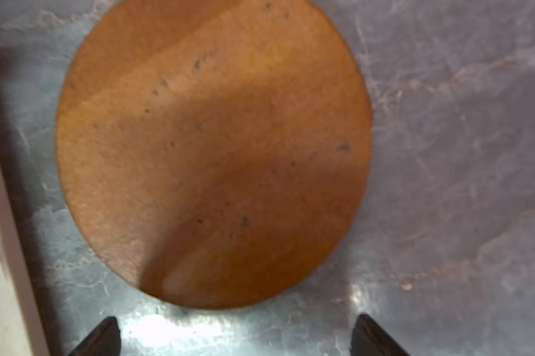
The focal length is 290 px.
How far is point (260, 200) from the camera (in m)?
0.100
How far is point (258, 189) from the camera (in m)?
0.100
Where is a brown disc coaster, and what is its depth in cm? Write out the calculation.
Location: (213, 124)
Endpoints: (55, 135), (371, 139)
Span in the image = sqrt((371 - 55)^2 + (139 - 135)^2) = 316 px
True span ≈ 10.9 cm
Depth = focal length * true span / span in the image = 290 * 10.9 / 316 = 10.0 cm
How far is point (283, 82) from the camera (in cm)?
9.6
